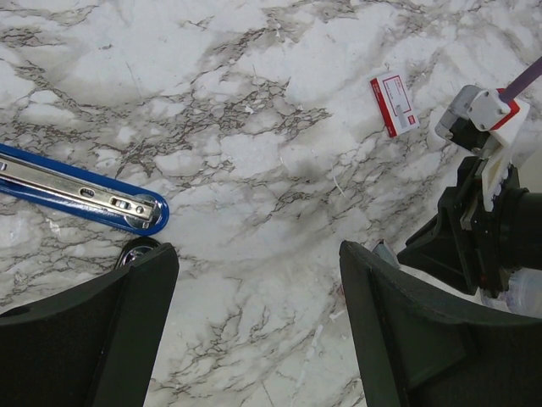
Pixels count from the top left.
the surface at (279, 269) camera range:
31.8 cm
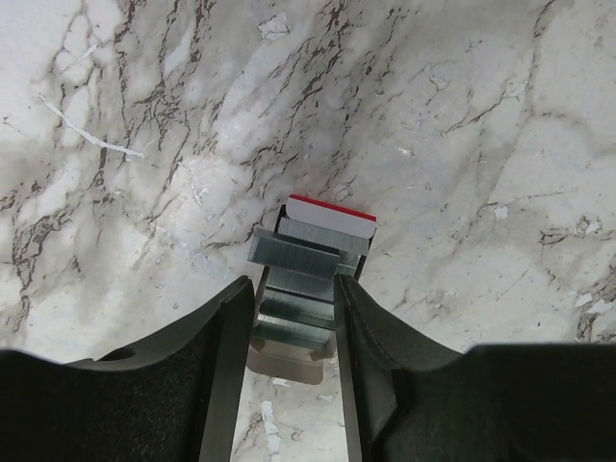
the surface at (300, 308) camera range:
17.2 cm
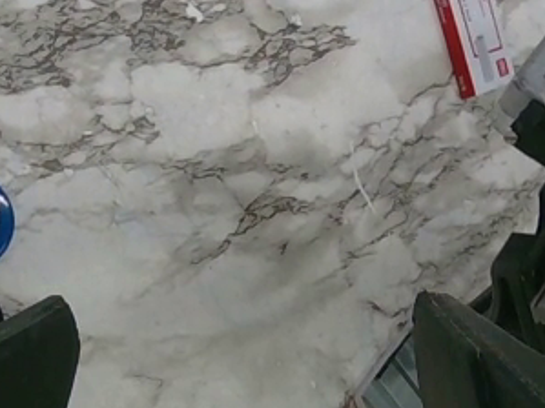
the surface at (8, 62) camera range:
26.9 cm
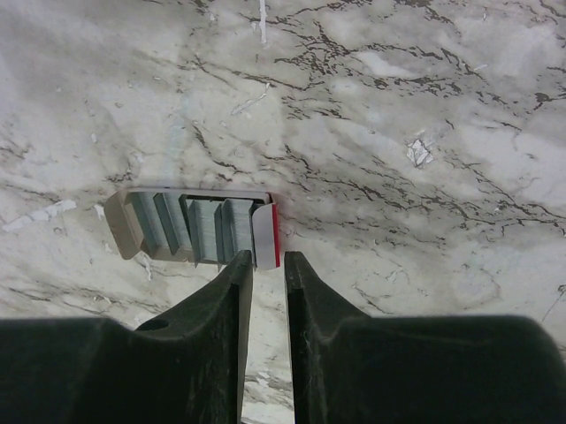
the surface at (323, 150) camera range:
14.3 cm
